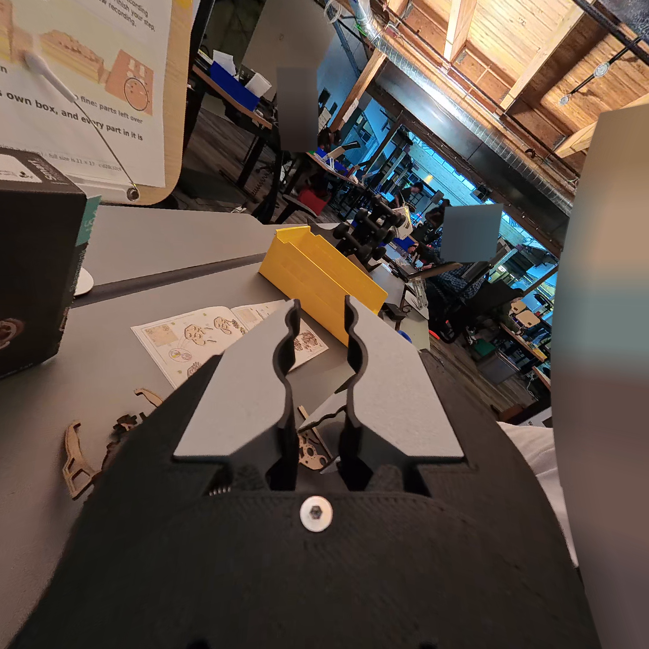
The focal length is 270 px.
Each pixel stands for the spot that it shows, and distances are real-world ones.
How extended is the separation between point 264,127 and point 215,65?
578 millimetres

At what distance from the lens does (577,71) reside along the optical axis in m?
3.501

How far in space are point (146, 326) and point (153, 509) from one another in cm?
32.8

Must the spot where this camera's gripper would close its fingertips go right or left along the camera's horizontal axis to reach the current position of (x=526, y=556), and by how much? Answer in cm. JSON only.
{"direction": "right", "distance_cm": 3.6}

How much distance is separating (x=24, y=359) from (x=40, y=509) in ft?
0.369

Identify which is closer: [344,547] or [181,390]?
[344,547]

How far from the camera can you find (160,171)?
0.924ft

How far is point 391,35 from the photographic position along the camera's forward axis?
16.115 ft

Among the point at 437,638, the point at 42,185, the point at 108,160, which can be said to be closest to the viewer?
the point at 437,638

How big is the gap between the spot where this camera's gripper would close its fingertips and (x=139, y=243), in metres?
0.412

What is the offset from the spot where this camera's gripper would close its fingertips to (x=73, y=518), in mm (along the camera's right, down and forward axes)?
(-172, 148, 35)

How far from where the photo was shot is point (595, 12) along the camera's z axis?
213.5 cm

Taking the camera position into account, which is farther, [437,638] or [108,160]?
[108,160]

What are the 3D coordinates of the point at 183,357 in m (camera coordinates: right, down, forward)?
(-0.169, 0.039, 0.326)

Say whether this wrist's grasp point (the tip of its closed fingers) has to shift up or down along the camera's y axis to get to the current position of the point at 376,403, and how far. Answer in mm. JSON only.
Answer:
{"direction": "down", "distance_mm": 36}

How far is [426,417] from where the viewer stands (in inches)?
2.84

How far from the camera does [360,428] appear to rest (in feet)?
0.230

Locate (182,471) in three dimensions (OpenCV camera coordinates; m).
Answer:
(-0.032, 0.033, 0.061)

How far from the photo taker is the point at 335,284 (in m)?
0.545

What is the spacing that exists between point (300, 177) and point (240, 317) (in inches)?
191.69

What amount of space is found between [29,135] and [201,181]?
3017 mm

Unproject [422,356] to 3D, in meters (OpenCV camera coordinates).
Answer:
(0.034, 0.011, 0.093)

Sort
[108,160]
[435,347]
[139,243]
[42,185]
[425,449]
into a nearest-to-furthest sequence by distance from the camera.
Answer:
[425,449], [42,185], [108,160], [139,243], [435,347]

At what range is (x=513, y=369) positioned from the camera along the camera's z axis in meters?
3.955

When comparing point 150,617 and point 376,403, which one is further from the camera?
point 376,403

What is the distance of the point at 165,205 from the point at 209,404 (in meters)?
2.238

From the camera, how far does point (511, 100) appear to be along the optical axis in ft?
13.790
